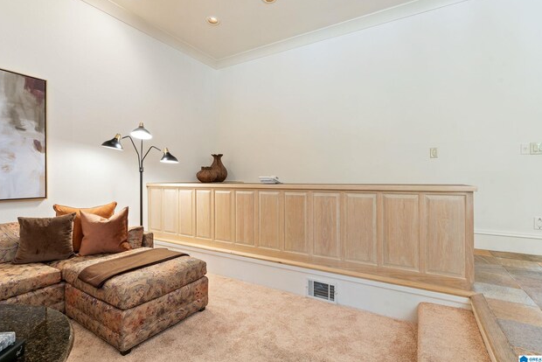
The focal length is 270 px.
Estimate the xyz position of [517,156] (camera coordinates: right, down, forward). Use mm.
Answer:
(2621, -255, 2855)

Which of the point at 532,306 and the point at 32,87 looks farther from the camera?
the point at 32,87

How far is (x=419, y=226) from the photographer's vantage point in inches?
86.7

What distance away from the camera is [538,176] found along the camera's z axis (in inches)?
109

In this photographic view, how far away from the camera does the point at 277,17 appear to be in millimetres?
3568

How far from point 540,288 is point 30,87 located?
15.6 ft

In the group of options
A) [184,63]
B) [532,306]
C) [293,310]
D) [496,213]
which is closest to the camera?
[532,306]

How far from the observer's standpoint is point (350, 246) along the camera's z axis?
2.49m

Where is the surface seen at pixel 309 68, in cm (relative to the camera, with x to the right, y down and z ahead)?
(57, -166, 398)

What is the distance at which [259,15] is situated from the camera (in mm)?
3508

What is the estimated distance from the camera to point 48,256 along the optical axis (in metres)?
2.29

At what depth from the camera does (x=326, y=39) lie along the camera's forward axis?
3856 millimetres

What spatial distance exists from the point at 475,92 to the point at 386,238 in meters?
2.06

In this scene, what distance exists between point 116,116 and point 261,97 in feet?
6.99

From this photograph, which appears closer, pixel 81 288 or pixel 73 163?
pixel 81 288

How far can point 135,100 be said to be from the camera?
3625 mm

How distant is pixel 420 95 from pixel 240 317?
10.3 feet

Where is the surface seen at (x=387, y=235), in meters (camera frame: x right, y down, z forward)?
(1.01, 0.47, 2.32)

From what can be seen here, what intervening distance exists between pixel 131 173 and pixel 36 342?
9.09 feet

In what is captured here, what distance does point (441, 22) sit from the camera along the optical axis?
124 inches

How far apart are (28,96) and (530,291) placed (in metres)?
4.62

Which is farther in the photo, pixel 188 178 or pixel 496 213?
pixel 188 178

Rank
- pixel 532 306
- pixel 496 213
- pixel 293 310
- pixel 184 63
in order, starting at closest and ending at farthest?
pixel 532 306, pixel 293 310, pixel 496 213, pixel 184 63
